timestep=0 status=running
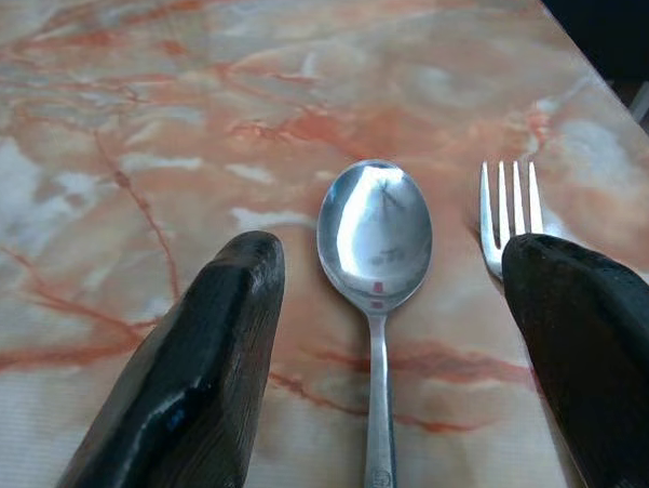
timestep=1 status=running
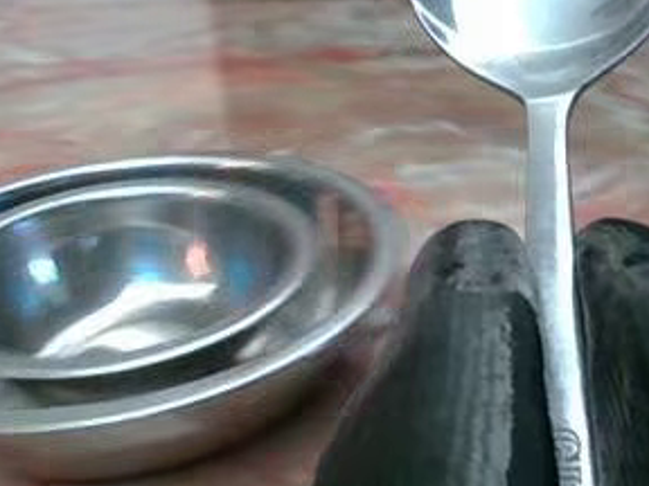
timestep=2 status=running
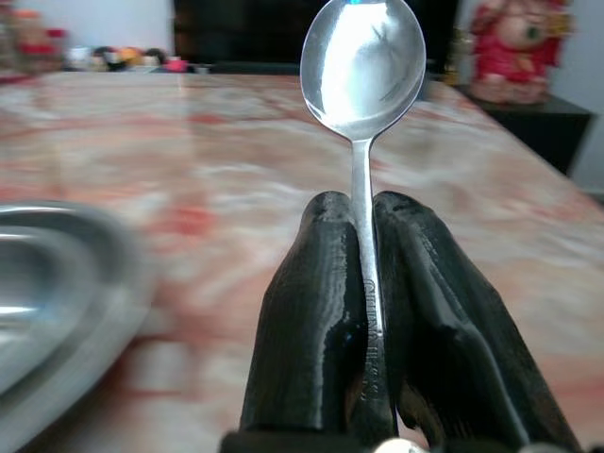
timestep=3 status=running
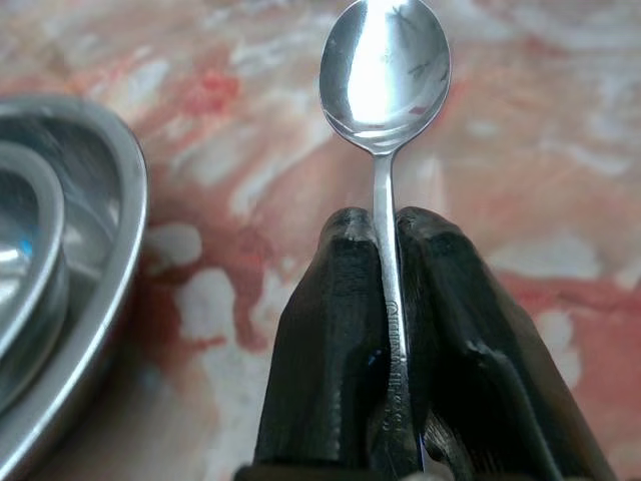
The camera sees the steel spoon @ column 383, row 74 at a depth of 127 mm.
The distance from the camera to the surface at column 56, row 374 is 88 mm.
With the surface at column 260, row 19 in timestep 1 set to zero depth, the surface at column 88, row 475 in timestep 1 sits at -546 mm.
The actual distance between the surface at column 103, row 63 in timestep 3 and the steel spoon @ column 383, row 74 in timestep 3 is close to 233 mm.
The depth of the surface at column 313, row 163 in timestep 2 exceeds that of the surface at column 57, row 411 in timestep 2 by 263 mm.
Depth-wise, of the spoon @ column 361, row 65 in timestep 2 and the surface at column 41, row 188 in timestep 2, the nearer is the spoon @ column 361, row 65 in timestep 2.
